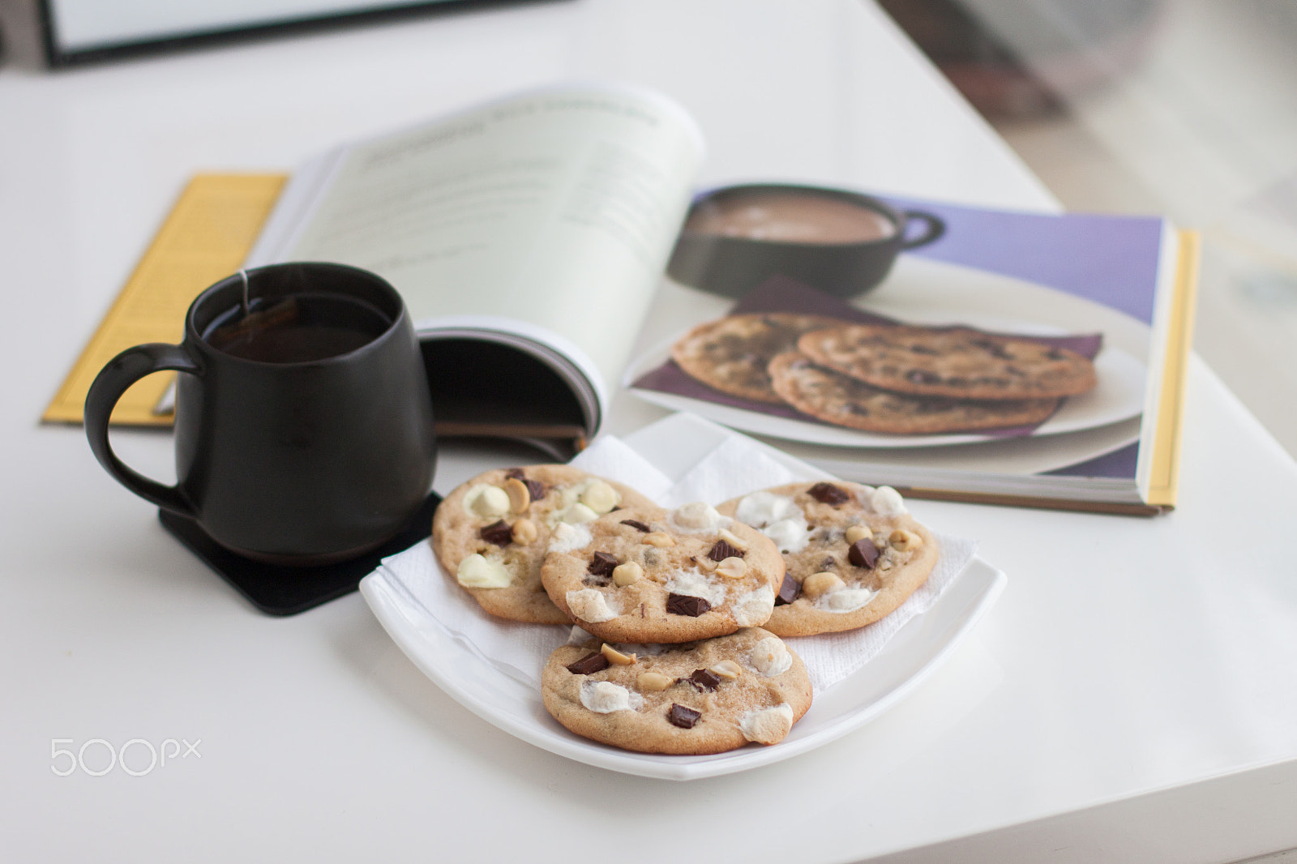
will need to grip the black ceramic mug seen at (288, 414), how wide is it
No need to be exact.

10 cm

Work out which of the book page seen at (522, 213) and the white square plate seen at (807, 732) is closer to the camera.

the white square plate

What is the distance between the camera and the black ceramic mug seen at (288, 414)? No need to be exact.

It's 49 cm away.

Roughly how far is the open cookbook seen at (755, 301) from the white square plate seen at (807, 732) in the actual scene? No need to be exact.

Close to 25 cm.

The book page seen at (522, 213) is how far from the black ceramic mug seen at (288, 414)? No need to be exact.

19 cm or so.

